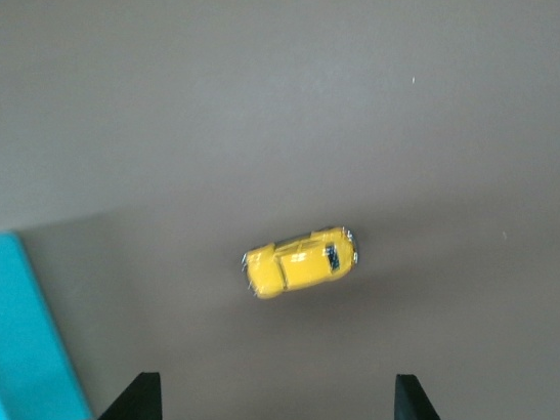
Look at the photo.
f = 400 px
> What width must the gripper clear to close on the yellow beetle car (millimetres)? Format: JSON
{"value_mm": 49}
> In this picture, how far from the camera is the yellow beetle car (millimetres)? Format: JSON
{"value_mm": 366}
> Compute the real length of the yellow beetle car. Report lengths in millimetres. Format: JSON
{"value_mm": 109}
